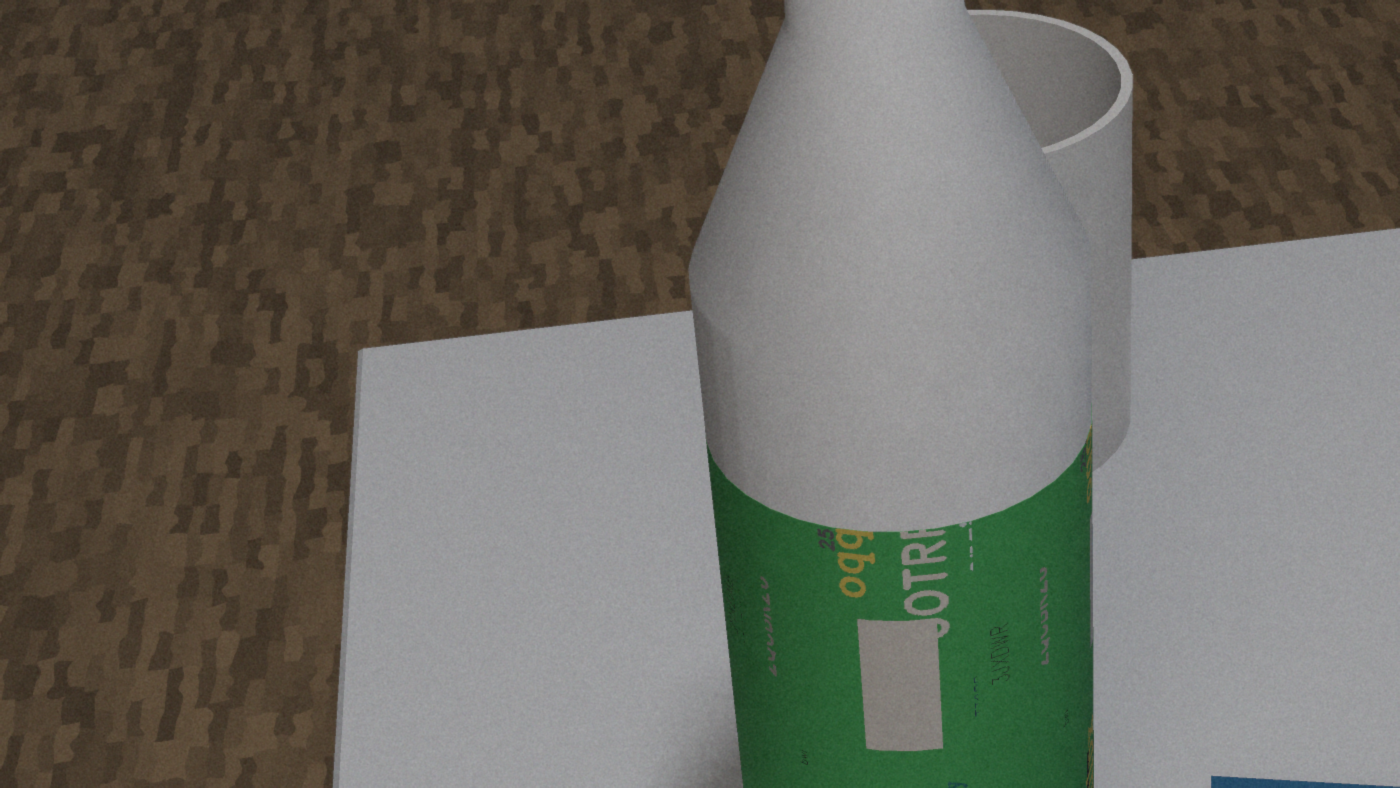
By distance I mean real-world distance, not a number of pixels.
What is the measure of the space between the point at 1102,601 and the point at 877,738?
0.643 feet

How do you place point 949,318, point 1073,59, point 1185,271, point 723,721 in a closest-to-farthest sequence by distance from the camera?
point 949,318 < point 723,721 < point 1073,59 < point 1185,271

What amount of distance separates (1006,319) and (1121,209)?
0.252m

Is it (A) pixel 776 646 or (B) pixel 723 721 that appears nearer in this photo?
(A) pixel 776 646

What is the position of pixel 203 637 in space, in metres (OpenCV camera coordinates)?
(-0.417, 0.205, 2.201)

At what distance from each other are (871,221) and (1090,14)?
102.36 inches

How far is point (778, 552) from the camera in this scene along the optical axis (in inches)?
19.65

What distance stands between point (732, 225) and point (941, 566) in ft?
0.246

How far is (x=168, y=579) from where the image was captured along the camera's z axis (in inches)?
89.43

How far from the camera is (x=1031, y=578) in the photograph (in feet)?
1.642

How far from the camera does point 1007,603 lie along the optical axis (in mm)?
500

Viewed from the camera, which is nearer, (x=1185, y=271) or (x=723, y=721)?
(x=723, y=721)

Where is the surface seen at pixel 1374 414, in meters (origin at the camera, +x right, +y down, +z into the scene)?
(0.194, 0.006, 0.754)

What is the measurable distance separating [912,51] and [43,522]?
2.012 m

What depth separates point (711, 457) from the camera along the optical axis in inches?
20.08

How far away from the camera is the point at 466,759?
667 millimetres

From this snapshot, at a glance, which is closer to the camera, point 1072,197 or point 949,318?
point 949,318

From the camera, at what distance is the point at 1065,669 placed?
0.523 m

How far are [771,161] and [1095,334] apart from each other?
0.270 m

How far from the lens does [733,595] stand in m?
0.523

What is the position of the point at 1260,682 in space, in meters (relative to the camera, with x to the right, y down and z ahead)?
(0.142, 0.073, 0.665)

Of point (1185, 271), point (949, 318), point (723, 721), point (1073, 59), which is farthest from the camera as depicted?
point (1185, 271)

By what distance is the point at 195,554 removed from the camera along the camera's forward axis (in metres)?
2.298
